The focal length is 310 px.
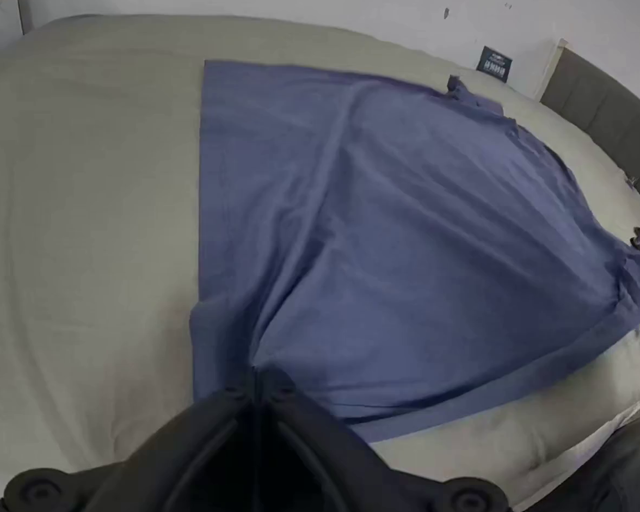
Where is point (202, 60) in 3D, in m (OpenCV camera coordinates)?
(-0.172, -0.307, 0.392)

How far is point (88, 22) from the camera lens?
1.867 feet

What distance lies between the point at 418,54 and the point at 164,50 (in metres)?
0.841

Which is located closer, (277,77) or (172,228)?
(172,228)

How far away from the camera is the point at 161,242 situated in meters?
0.185

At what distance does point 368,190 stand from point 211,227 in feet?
0.460

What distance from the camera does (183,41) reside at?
1.515 feet

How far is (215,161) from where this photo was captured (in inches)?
9.68

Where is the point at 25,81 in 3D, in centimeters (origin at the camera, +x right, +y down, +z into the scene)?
(-46.0, -28.7, 28.1)

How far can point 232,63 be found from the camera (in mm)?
393

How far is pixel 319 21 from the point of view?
0.877 metres

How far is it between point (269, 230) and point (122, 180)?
0.128 m

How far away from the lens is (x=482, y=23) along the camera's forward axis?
91.1 cm

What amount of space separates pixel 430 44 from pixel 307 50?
0.748 metres

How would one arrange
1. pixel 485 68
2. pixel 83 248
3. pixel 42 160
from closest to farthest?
pixel 83 248
pixel 42 160
pixel 485 68

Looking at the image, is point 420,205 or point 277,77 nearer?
point 420,205

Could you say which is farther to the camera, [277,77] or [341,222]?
[277,77]

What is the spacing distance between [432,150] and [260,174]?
0.739 ft

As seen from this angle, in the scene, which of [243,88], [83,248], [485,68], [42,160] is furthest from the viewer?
[485,68]

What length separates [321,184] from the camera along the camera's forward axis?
256 millimetres

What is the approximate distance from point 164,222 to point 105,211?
4.8cm

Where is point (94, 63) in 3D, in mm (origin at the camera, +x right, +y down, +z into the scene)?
(-352, -318, 340)

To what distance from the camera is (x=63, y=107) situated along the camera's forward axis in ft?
0.821
